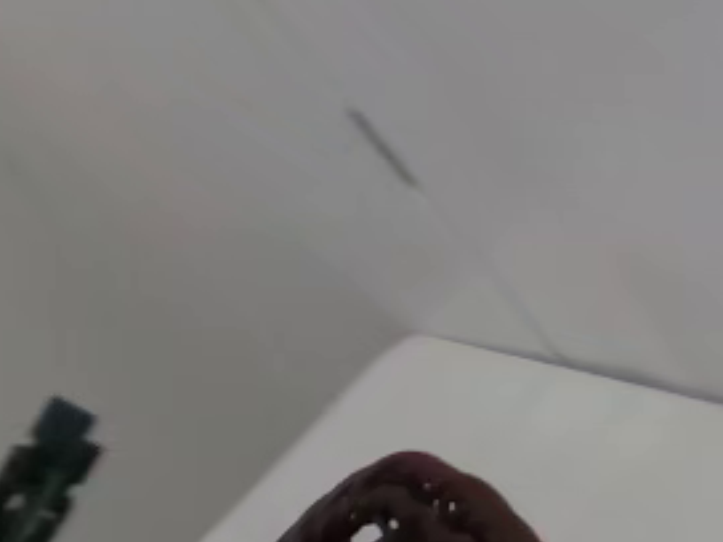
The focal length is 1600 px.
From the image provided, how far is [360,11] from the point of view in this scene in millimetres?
605

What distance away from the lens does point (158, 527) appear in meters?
1.291

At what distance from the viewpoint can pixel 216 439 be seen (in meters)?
1.309

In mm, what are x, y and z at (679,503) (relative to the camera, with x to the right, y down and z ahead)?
(130, 95, 647)

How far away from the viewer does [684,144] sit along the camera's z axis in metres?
0.498

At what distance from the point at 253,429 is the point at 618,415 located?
2.063 ft

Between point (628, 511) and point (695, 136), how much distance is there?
9.05 inches

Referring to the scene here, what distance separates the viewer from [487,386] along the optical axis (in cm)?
85.1

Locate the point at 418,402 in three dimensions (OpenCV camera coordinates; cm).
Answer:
(3.1, 7.3, 89.6)

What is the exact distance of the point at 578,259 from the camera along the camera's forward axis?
25.25 inches

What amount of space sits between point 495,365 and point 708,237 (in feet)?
1.061

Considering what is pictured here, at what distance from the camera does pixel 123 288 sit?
1.271m

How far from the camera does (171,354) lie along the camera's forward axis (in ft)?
4.227

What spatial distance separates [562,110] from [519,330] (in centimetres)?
24.6

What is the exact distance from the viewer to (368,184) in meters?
0.755

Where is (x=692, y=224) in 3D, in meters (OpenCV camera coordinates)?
(0.112, -0.016, 0.538)

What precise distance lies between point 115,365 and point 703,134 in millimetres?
844

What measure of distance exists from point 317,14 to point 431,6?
0.297 ft
